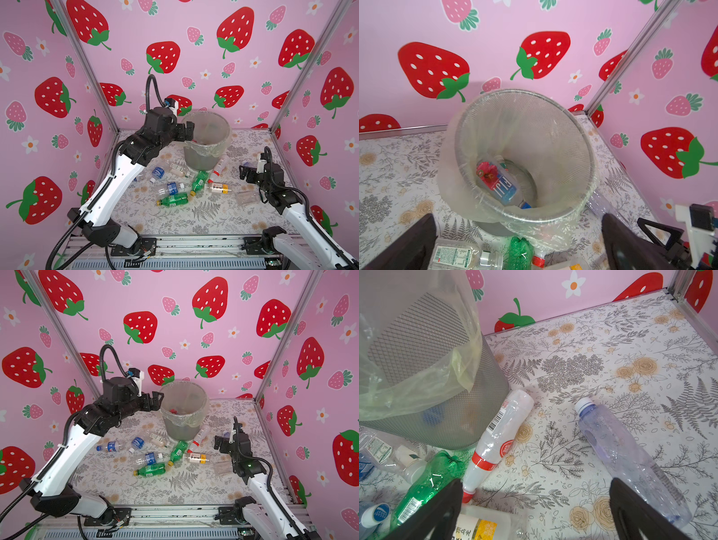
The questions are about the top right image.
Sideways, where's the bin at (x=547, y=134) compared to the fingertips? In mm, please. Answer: 74 mm right
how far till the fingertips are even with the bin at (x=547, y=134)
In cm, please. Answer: 32.8 cm
